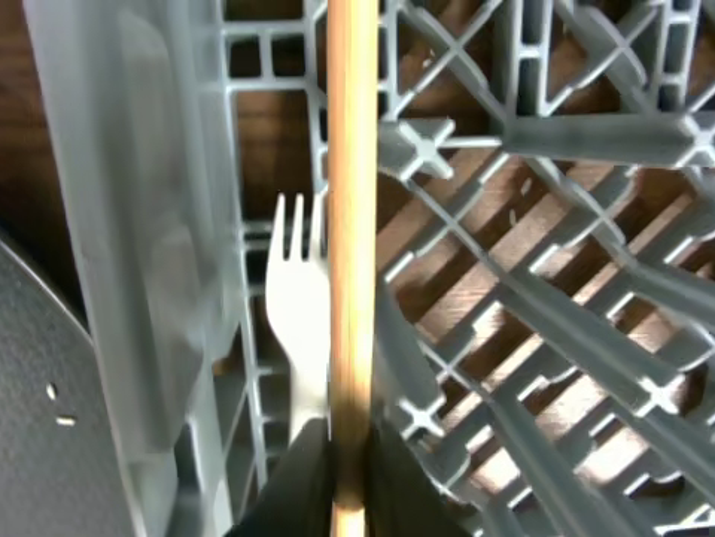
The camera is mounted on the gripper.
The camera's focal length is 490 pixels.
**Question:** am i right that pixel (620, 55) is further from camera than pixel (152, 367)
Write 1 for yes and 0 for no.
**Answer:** 1

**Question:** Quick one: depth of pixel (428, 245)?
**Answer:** 16.5cm.

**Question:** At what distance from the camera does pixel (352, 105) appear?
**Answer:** 7.0cm.

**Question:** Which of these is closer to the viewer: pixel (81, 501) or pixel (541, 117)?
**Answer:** Pixel (541, 117).

